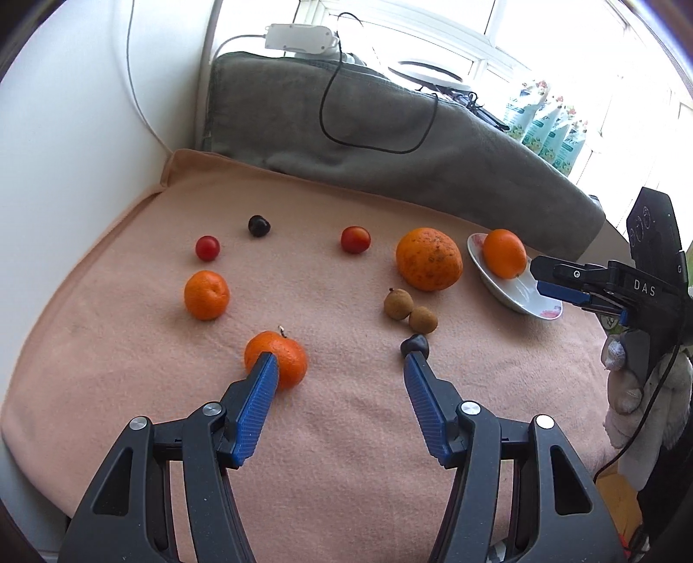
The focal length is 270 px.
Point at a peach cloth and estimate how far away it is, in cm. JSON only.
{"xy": [340, 480], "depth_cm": 13.0}
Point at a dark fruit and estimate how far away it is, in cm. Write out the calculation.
Position in the image: (417, 343)
Edges: (400, 346), (429, 346)
Size in pixels = 429 - 400 = 29 px
Actual size ≈ 2.3 cm
Distance = focal length * actual size / size in pixels = 270 * 2.3 / 29 = 21.4 cm
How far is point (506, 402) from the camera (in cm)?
19.3
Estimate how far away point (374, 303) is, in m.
0.251
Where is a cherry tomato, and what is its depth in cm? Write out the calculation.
Position in the image: (354, 237)
Edges: (341, 239), (370, 239)
Size in pixels = 370 - 341 = 29 px
Actual size ≈ 3.3 cm
Distance = focal length * actual size / size in pixels = 270 * 3.3 / 29 = 30.7 cm
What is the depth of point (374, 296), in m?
0.259
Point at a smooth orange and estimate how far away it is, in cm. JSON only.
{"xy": [429, 259], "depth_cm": 25.4}
